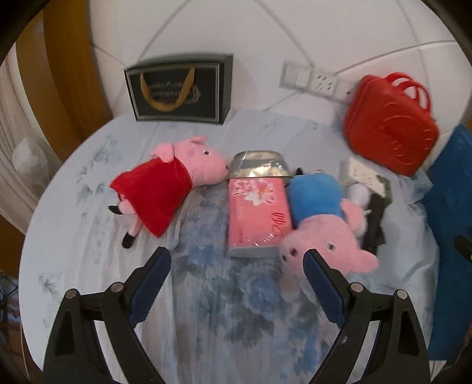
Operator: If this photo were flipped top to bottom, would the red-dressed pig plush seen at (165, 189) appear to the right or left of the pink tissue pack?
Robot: left
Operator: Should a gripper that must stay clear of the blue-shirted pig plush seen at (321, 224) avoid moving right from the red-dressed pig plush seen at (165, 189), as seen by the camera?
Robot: yes
